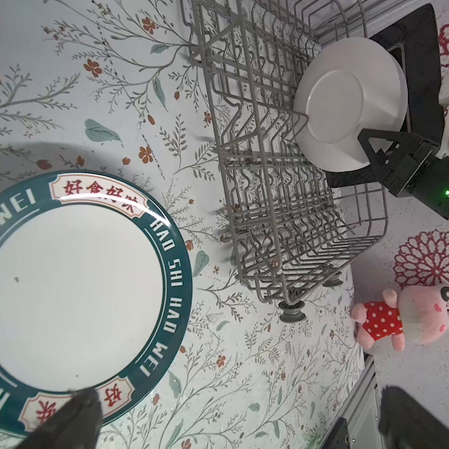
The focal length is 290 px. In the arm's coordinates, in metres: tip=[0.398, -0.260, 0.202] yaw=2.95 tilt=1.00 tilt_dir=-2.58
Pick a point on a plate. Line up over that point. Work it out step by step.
Plate: pixel (60, 295)
Where the gripper would land: (61, 336)
Gap right in the picture ≈ -0.001 m
Gap up in the picture ≈ 0.028 m
Picture right, in the arm's axes = (cos(yaw), sin(yaw)) = (cos(2.95), sin(2.95)) = (-0.982, 0.190)
Picture up, in the arm's axes = (-sin(yaw), cos(yaw)) = (-0.190, -0.982)
Move = gap right × picture right + gap up × picture up = -0.001 × (-0.982, 0.190) + 0.028 × (-0.190, -0.982) = (-0.004, -0.028) m
New position = tip + move = (0.398, -0.260) + (-0.004, -0.028) = (0.394, -0.288) m
Distance to move = √((-0.004)² + (-0.028)²) = 0.028 m
Lined up to begin with (within 0.02 m)? 0.028 ≥ 0.02, so no
